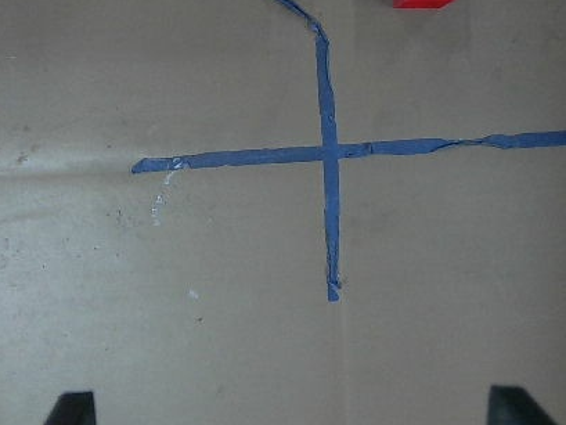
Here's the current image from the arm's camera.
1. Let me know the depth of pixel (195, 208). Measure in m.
0.433 metres
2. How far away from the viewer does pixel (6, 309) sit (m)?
0.438 metres
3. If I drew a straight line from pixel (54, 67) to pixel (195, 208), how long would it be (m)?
0.132 metres
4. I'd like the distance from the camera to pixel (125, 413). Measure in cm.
45.5 centimetres
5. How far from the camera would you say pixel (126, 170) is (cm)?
42.6 centimetres
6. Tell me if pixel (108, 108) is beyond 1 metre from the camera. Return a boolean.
false
